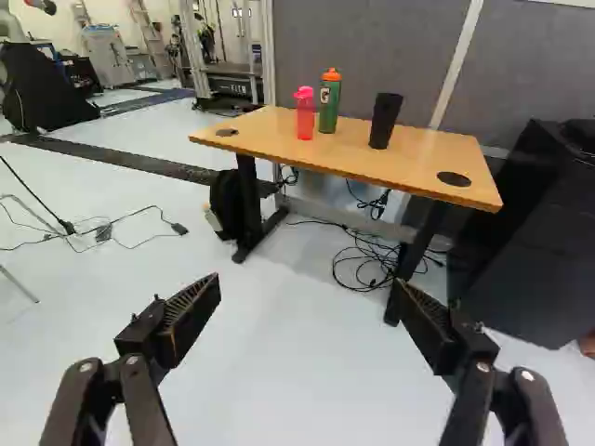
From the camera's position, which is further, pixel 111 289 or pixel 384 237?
pixel 384 237

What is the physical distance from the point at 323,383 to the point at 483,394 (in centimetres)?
92.3

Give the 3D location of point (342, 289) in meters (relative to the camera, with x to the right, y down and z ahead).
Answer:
(0.198, 0.307, 1.172)

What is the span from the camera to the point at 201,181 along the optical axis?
1985 millimetres

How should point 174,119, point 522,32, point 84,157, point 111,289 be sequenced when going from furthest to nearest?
point 174,119
point 84,157
point 111,289
point 522,32

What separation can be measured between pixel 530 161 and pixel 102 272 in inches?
80.37

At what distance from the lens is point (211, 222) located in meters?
1.315

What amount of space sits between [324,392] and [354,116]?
4.137 feet

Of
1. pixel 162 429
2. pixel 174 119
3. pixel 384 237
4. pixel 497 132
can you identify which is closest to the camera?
pixel 162 429

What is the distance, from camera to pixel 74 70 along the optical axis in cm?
395.8

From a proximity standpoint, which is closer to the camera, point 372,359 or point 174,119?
point 372,359

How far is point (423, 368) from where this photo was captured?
89.8 centimetres

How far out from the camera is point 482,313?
39.29 inches

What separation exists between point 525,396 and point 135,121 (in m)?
4.505

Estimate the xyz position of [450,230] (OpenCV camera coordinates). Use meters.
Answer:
(0.878, -0.004, 1.331)

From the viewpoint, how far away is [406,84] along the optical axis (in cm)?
98.5

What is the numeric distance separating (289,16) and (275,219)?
3.559 feet

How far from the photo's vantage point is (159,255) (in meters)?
1.319

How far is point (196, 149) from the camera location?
8.320ft

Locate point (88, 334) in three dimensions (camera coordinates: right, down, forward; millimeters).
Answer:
(-953, 457, 953)

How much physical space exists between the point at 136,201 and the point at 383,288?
6.286 ft

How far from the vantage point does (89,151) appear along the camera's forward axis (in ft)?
7.958
